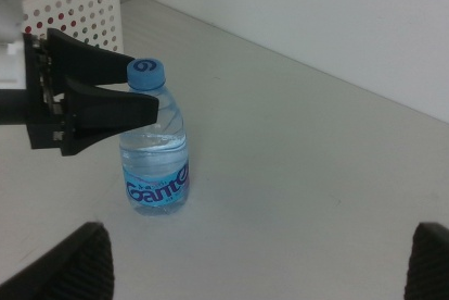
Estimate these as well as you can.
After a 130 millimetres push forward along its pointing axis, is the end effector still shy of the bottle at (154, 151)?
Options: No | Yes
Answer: Yes
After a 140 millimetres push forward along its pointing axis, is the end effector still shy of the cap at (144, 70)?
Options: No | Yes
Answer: Yes
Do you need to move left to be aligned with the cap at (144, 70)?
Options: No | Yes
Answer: Yes
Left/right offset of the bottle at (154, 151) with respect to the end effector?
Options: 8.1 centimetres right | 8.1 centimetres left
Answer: 8.1 centimetres left
